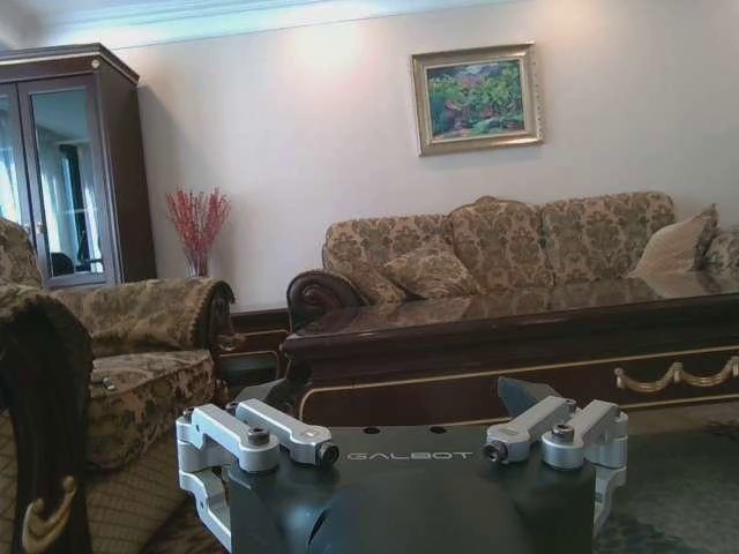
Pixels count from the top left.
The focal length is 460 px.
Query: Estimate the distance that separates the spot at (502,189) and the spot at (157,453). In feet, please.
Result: 8.1
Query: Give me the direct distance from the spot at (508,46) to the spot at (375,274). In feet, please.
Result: 5.9
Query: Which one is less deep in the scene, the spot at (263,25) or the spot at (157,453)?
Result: spot at (157,453)
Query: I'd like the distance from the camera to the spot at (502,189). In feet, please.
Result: 9.5
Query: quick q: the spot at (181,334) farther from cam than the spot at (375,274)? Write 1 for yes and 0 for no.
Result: 0
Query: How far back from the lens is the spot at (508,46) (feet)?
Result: 9.4
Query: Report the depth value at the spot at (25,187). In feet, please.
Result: 8.4
